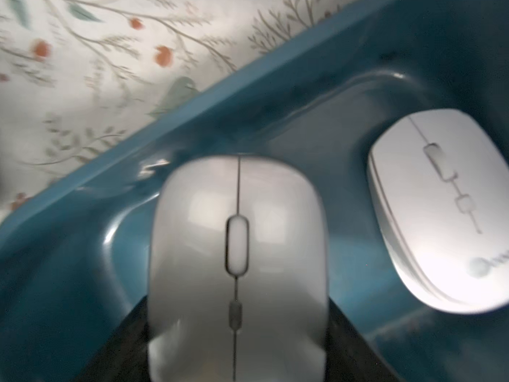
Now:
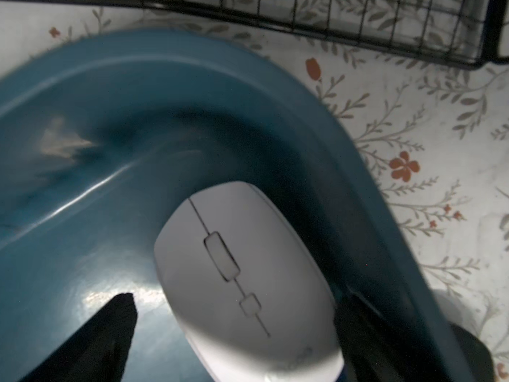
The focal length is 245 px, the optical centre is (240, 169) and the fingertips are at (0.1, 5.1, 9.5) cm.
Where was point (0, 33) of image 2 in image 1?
out of view
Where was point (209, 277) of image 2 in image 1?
[427, 177]
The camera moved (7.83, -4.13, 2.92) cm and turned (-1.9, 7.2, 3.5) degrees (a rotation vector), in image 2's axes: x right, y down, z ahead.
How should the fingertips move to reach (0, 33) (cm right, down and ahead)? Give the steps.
Match in image 1: out of view, so can't triangulate
Depth ≈ 10.3 cm
Right of the camera ≈ -10.1 cm
Down from the camera ≈ -5.3 cm
From the fingertips = (right, down, depth) - fingertips = (-10.1, -5.3, 10.3) - (0.1, 5.1, 9.5) = (-10.2, -10.4, 0.8) cm
Between the fingers? no
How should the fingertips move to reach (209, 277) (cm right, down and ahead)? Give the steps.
Match in image 1: (427, 177)
Lens distortion: small
With the camera's turn undone = (427, 177) rotated by (1.9, -7.2, -3.5) degrees = (382, 159)
Parallax in x = 382 - 209 = 173 px
Pixels from centre = 382 - 240 = 142 px
Depth = (focal length · move right - pixels from centre · move ahead) / parallax = (245 · 7.83 - 142 · 2.92) / 173 = (1918.35 - 414.64) / 173 = 1503.71 / 173 = 8.7 cm
Right of the camera ≈ -1.1 cm
Down from the camera ≈ 3.6 cm
From the fingertips = (right, down, depth) - fingertips = (-1.1, 3.6, 8.7) - (0.1, 5.1, 9.5) = (-1.2, -1.5, -0.8) cm
Between the fingers? maybe
